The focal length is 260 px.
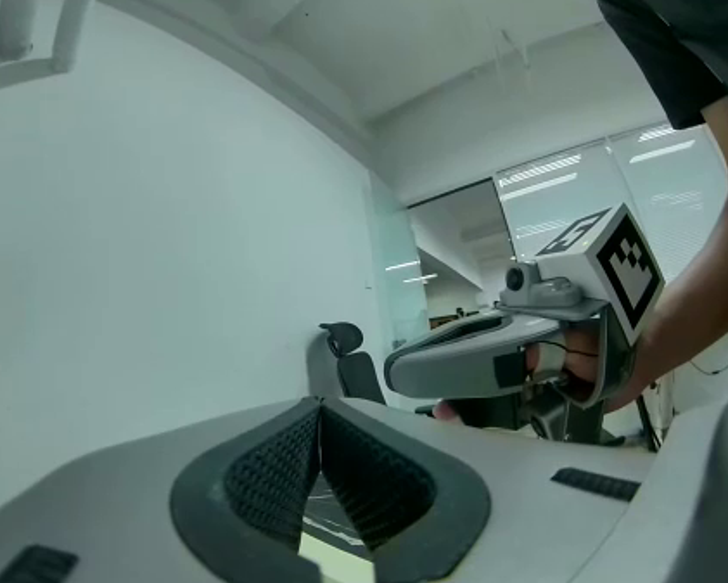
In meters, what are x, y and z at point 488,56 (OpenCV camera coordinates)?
(1.267, -2.152, 1.855)

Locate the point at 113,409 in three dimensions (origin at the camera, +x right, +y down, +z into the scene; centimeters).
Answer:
(-67.8, 35.0, 49.7)

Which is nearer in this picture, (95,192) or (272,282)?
(95,192)

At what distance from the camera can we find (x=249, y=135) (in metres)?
1.115

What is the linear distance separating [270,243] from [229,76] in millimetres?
986

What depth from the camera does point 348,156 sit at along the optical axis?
201.6cm

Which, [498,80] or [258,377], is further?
[498,80]

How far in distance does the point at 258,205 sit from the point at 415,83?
218.8 centimetres

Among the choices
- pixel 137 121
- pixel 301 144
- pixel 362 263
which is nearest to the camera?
pixel 137 121

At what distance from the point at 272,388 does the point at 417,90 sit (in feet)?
9.412

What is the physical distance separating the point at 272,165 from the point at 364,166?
1.205 metres

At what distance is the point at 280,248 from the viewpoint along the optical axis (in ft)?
3.918

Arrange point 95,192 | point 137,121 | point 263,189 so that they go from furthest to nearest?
point 263,189 → point 137,121 → point 95,192

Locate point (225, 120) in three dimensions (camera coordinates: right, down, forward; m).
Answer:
(-0.639, -0.827, 0.987)

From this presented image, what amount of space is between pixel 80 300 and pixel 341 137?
7.331ft

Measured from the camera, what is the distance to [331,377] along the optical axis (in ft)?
4.416

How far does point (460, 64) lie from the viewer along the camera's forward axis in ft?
6.399

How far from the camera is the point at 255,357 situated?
97.3 centimetres

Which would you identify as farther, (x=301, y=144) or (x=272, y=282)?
(x=301, y=144)

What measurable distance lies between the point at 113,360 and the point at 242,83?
1.513 metres

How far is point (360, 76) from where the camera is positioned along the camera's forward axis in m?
2.025

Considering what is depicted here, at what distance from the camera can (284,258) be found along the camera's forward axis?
1208 millimetres

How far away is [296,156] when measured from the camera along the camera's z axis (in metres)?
1.423
